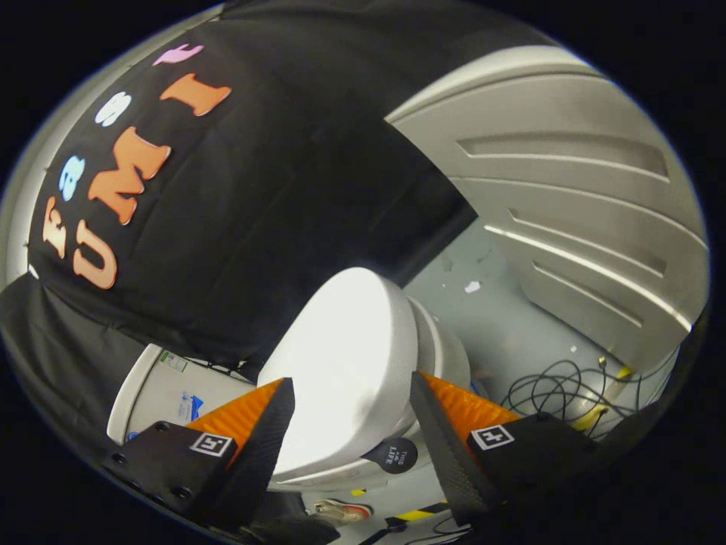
<question>what is distance of pixel (x=524, y=278) to the camera
(in m)</question>
<answer>0.401</answer>
<question>The pale floor near (x=502, y=325): more than 0.21 meters from the lens or not?</question>
<answer>yes</answer>
<question>Checking: how far is pixel (x=318, y=189) from my camera right now in m?</question>
<answer>0.837</answer>
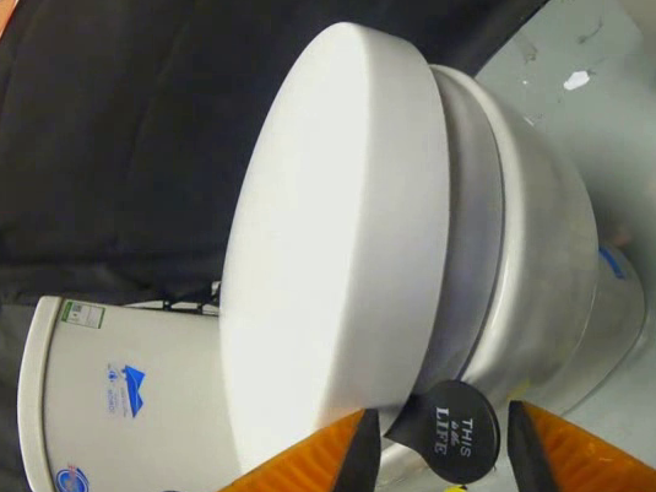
<question>what is distance of pixel (x=342, y=475) to the camera
(in m)</question>
<answer>0.093</answer>
<question>Pixel (x=213, y=173): more than 0.59 meters from the lens or not?</question>
<answer>yes</answer>
<question>Checking: how far is pixel (x=383, y=119) from my camera right now in m?</question>
<answer>0.129</answer>
